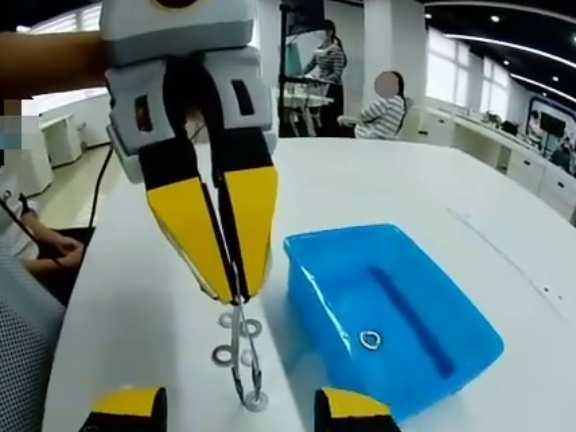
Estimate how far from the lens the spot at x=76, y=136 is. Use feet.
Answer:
10.2
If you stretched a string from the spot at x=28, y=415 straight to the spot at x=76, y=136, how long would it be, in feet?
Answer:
14.0
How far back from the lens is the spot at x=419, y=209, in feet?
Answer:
1.5
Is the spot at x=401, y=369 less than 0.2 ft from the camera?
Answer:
nope
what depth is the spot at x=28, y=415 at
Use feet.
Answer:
0.4
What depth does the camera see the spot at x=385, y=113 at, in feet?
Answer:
6.3
